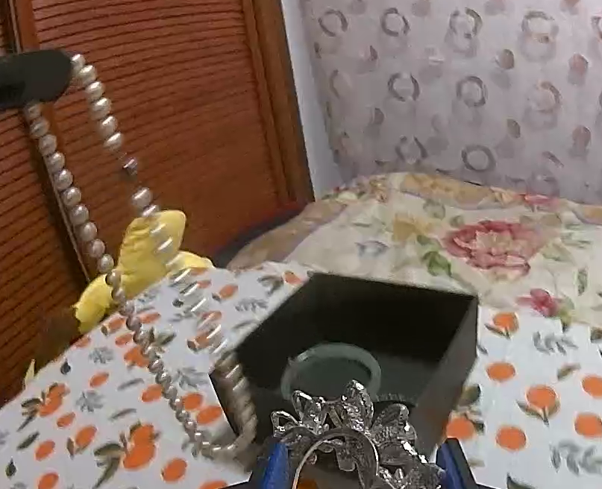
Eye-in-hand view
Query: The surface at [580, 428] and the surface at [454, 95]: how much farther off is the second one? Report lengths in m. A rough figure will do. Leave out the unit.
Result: 1.7
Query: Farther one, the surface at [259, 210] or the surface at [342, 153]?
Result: surface at [342, 153]
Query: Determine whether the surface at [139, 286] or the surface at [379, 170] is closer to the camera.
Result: surface at [139, 286]
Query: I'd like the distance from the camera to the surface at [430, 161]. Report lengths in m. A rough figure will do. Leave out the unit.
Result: 2.2
